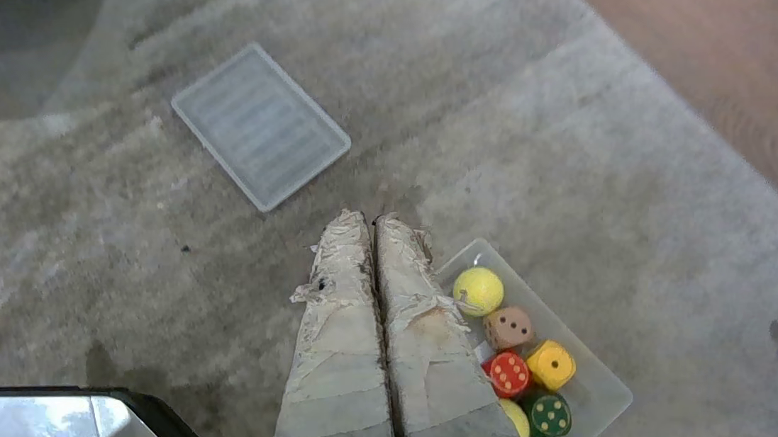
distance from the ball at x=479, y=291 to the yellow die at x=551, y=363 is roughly 124 millimeters
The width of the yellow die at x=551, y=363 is 53 millimeters.
